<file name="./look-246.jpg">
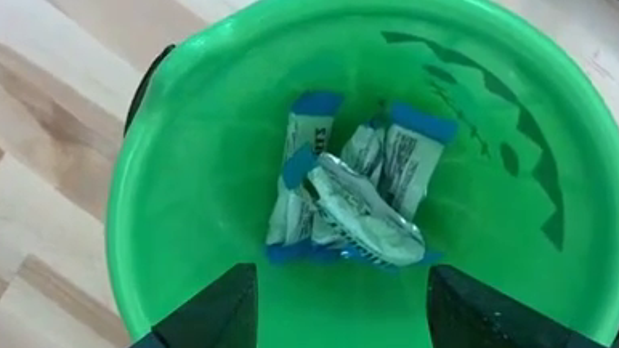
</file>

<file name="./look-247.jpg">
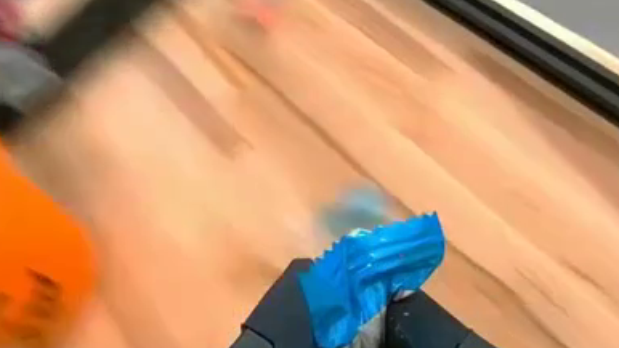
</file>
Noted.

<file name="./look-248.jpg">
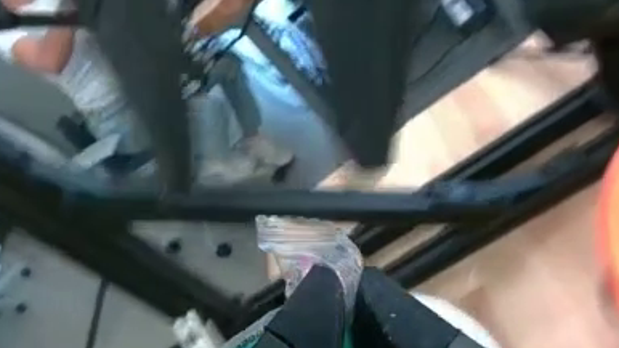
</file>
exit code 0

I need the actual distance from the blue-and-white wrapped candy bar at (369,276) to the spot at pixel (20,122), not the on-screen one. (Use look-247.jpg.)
Around 54.0 centimetres, point to point.
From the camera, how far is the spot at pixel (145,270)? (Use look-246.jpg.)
Estimated at 17.7 centimetres.
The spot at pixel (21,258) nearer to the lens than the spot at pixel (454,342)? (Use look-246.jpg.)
no
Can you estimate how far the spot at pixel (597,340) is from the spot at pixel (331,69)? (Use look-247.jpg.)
approx 27.3 centimetres
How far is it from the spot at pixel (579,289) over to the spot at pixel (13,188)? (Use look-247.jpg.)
Best guess: 35.2 centimetres.
